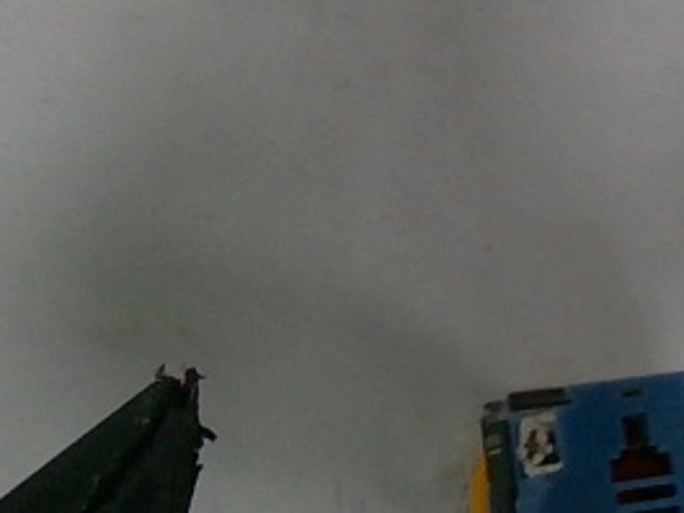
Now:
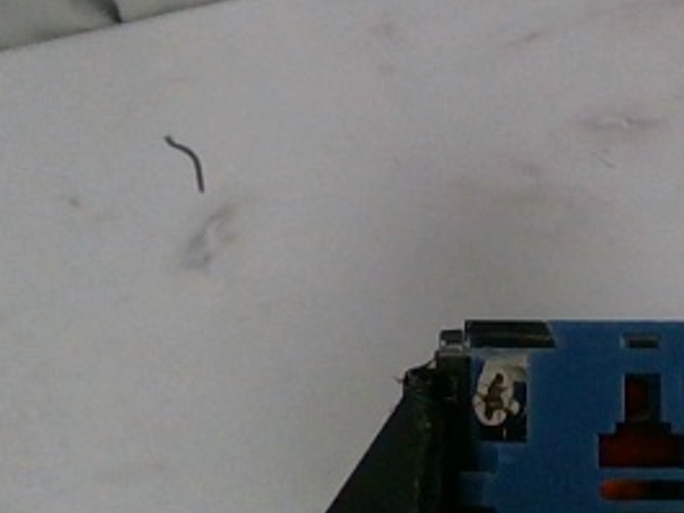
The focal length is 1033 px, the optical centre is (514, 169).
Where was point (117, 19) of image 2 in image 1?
out of view
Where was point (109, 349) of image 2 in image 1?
[104, 104]
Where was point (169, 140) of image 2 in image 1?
out of view
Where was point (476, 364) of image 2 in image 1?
on the gripper
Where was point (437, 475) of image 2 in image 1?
on the gripper
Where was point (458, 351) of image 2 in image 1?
on the gripper
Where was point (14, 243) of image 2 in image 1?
out of view
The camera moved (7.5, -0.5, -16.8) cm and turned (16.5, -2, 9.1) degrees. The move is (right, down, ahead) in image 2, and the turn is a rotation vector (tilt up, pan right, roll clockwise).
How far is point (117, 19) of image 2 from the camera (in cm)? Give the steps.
In image 1: out of view, so can't triangulate
Depth ≈ 47.0 cm
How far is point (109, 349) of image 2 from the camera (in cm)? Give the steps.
In image 1: (104, 104)
Lens distortion: small
Corrected for the turn = (104, 104) rotated by (-16.5, 2, -9.1) degrees = (151, 468)
Disparity in y = 468 - 349 = 119 px
Pixels from centre = 468 - 169 = 299 px
Depth = (focal length · move down - pixels from centre · move ahead) / disparity = (1033 · (-0.5) - 299 · (-16.8)) / 119 = (-516.5 - (-5023.2)) / 119 = 4506.7 / 119 = 37.9 cm
